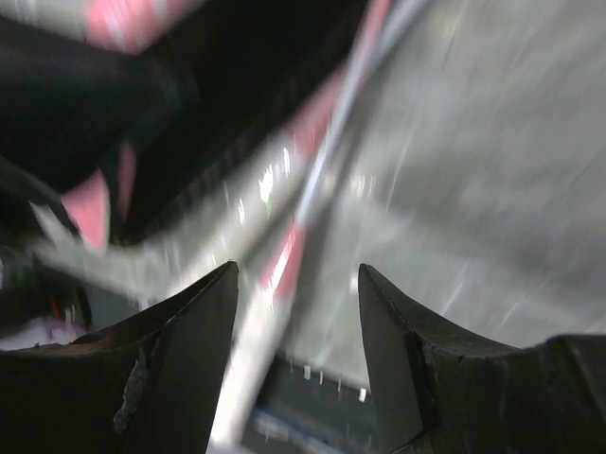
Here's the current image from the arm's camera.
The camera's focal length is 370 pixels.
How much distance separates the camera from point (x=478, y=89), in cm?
Roughly 15.0 cm.

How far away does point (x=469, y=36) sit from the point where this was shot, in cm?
Roughly 14.6 cm.

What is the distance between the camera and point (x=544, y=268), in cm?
Roughly 15.7 cm.

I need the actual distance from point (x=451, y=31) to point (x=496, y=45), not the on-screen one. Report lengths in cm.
Roughly 1.9 cm.

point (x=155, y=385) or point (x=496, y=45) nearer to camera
Point (x=155, y=385).

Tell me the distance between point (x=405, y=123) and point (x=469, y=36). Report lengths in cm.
Roughly 4.2 cm.

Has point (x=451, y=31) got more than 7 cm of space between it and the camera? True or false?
True.

